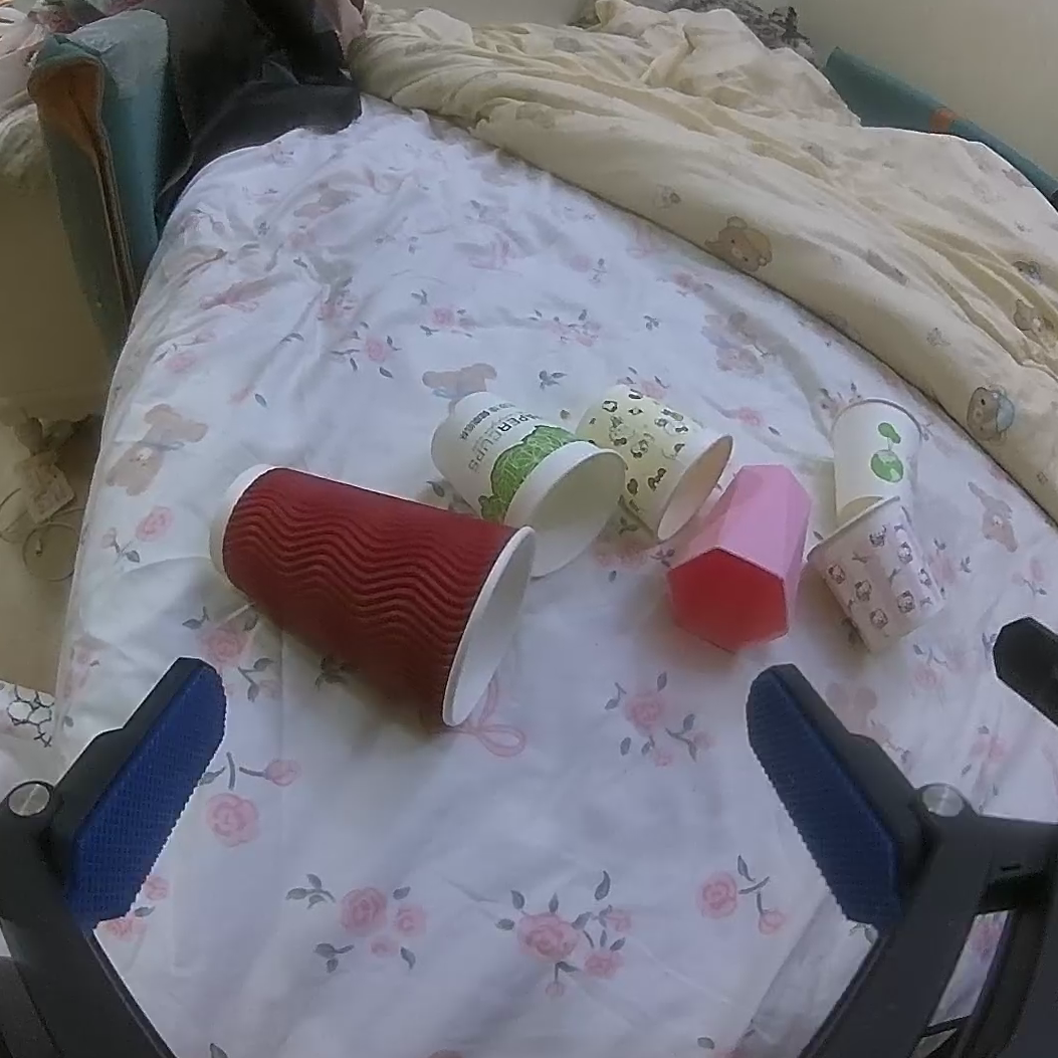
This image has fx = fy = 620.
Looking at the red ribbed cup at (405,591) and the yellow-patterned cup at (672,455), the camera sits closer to the red ribbed cup.
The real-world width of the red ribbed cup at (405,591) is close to 0.07 m.
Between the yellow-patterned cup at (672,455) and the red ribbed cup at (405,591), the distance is 0.16 m.
